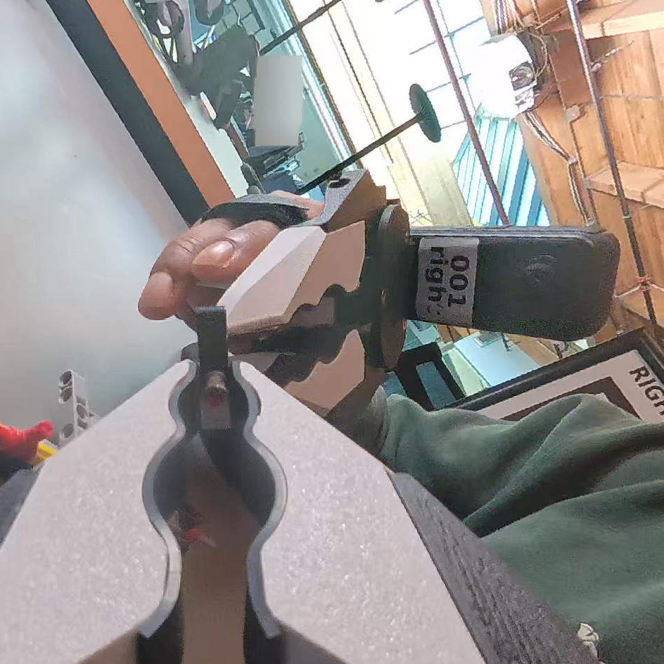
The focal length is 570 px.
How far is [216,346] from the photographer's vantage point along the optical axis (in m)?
0.135

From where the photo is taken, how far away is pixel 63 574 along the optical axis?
0.067m

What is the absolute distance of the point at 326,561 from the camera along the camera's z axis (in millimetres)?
77

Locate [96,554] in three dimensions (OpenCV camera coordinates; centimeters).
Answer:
(-3.3, 3.1, 7.1)

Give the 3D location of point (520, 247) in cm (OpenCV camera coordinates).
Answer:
(7.5, -3.1, 26.6)

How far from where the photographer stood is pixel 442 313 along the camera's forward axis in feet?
0.962

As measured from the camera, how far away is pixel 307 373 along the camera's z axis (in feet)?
0.639

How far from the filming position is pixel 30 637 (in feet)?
0.189

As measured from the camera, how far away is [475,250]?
0.278 metres

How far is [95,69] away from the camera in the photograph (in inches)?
24.27

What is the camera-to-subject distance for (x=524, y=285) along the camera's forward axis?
0.883 feet
